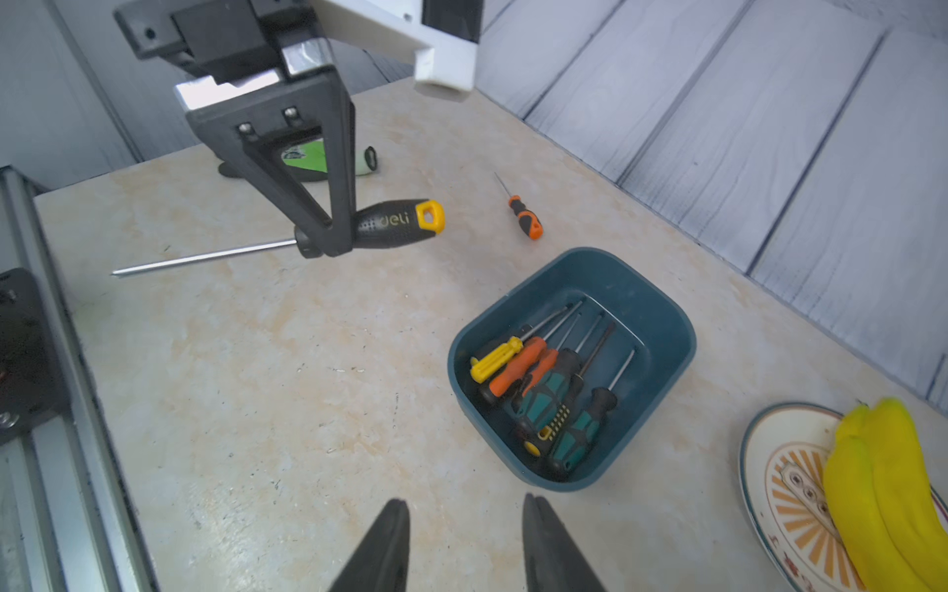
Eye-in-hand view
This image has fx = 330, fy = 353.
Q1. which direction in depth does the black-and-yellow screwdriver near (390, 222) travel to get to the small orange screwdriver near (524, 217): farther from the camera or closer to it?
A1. farther

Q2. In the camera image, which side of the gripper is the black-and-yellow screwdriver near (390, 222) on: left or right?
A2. left

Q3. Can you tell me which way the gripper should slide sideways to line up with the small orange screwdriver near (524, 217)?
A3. right

